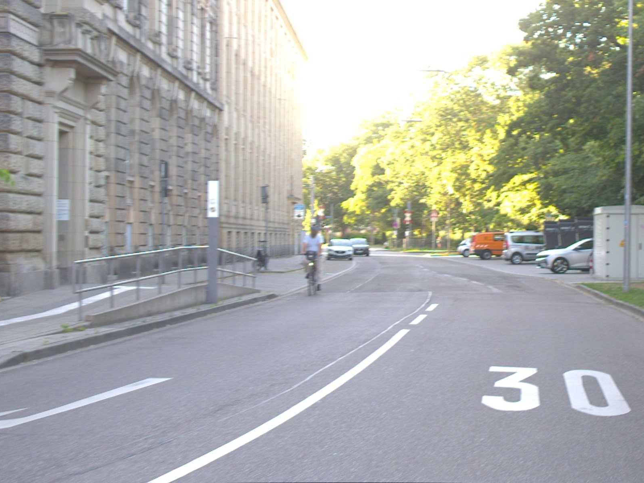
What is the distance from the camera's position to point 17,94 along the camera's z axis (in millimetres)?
24119

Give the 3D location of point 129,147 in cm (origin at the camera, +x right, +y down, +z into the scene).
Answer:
(-535, -258, 3841)

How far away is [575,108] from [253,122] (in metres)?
24.1

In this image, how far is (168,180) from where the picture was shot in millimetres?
45207

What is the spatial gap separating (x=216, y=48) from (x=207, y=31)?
2.47m

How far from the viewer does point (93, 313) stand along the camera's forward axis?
20.3m

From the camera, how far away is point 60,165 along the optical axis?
26.4 metres

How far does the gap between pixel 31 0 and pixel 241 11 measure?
3858 centimetres

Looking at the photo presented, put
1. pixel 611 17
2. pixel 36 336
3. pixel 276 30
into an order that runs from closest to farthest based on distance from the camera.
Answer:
pixel 36 336 < pixel 611 17 < pixel 276 30

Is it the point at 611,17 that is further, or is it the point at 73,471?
the point at 611,17

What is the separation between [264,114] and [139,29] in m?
32.1

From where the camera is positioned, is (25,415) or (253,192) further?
(253,192)

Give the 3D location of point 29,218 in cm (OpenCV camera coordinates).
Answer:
(-521, -40, 2463)

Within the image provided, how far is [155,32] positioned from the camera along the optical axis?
42265mm

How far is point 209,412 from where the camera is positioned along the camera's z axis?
11.3 meters

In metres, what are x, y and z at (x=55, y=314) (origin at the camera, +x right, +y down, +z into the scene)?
(-4.07, 1.11, 21.14)

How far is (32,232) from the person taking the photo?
82.6 ft

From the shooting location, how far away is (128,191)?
3833 centimetres

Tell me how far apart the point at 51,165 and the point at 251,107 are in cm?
4071

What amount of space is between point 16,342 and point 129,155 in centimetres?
2129

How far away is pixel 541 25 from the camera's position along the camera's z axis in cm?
5007

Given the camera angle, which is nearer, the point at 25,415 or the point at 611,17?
the point at 25,415

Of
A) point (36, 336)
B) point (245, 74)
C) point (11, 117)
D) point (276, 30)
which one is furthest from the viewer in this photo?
point (276, 30)
